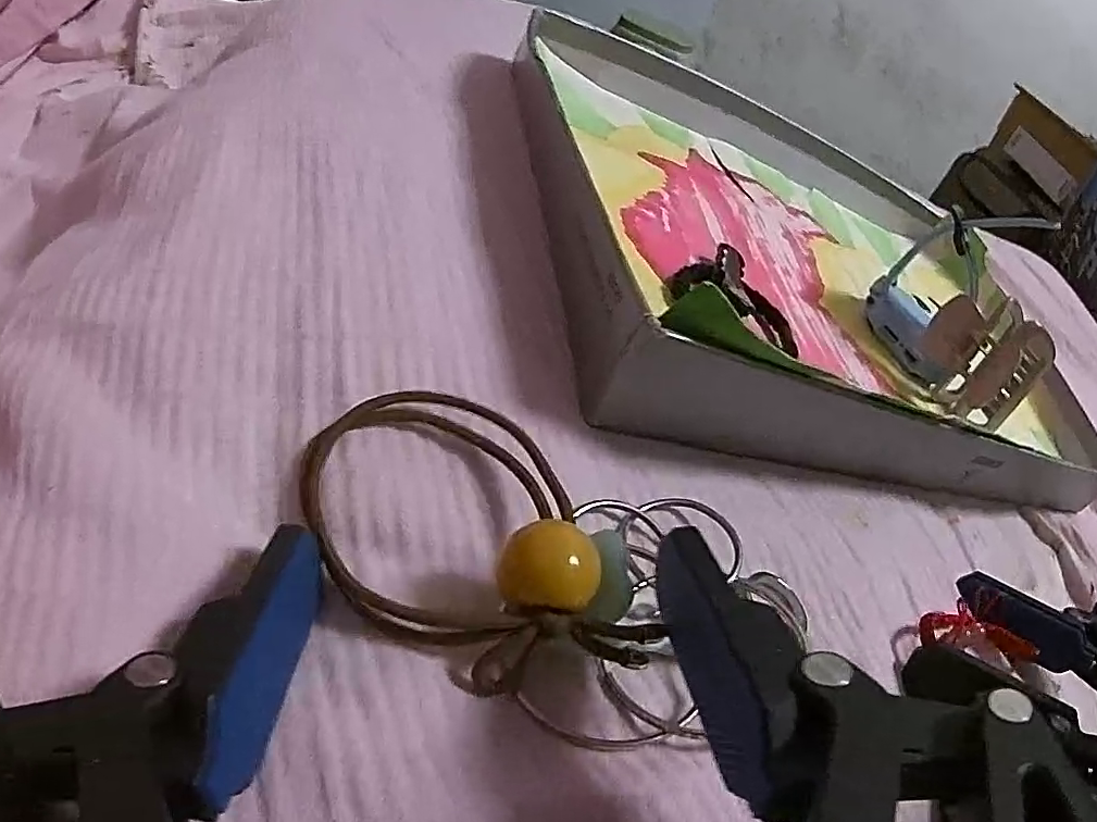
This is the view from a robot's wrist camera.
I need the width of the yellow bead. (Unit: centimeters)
1.7 centimeters
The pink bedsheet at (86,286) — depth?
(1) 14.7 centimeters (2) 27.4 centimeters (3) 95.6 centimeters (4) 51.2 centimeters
(1) 14.7 centimeters
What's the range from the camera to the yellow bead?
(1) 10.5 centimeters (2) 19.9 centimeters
(1) 10.5 centimeters
